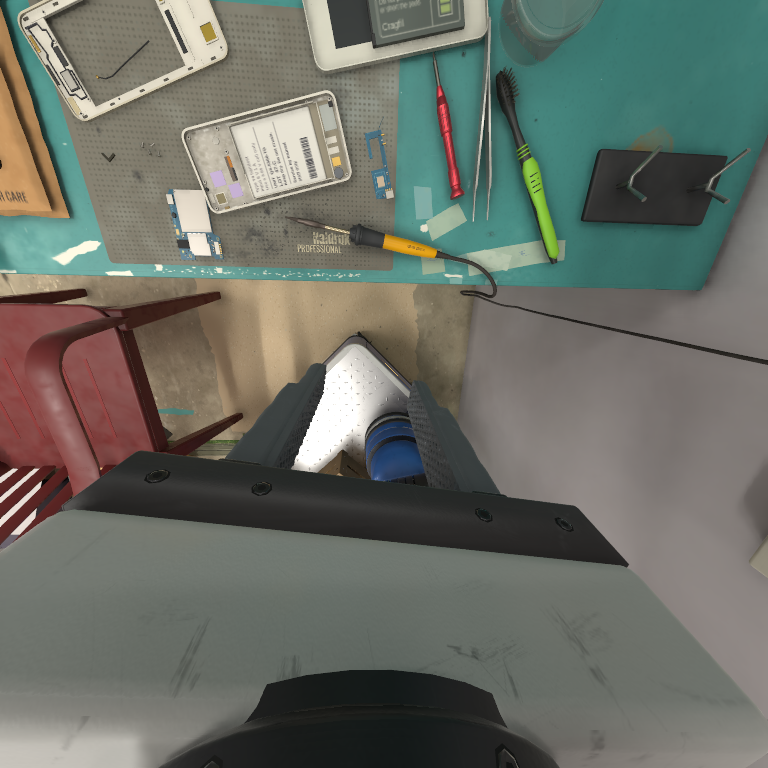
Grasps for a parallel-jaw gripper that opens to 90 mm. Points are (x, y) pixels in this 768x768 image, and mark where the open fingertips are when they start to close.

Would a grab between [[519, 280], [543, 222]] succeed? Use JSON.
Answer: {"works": false, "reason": "finger_hits_object"}

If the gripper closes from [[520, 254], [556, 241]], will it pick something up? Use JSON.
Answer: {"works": false, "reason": "off_balance"}

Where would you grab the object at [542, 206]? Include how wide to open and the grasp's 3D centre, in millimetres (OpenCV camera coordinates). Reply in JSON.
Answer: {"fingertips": [[511, 189], [544, 169]], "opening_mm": 36, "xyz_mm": [149, -211, 278]}

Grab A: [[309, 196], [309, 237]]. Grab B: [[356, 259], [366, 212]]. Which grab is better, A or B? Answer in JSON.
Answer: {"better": "B", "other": "off_balance"}

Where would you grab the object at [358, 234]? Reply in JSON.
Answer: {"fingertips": [[399, 264], [408, 229]]}

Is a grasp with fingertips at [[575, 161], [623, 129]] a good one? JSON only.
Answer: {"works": false, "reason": "slips"}

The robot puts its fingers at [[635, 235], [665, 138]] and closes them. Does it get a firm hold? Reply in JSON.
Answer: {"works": true}

